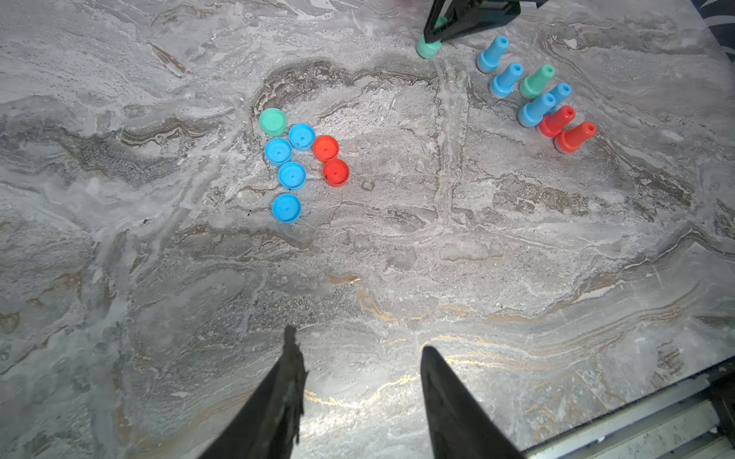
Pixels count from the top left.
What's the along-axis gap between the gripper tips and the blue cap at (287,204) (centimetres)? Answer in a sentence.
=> Moving straight along its axis, the tool tip reaches the level of the blue cap at (287,204) after 15.9 cm.
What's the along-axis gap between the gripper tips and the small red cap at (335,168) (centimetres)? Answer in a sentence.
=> Moving straight along its axis, the tool tip reaches the level of the small red cap at (335,168) after 18.8 cm.
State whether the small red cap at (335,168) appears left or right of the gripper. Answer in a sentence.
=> Relative to the gripper, the small red cap at (335,168) is on the left.
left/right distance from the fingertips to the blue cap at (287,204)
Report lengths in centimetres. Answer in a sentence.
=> The left/right displacement of the blue cap at (287,204) relative to the tool tip is 7.0 cm left.
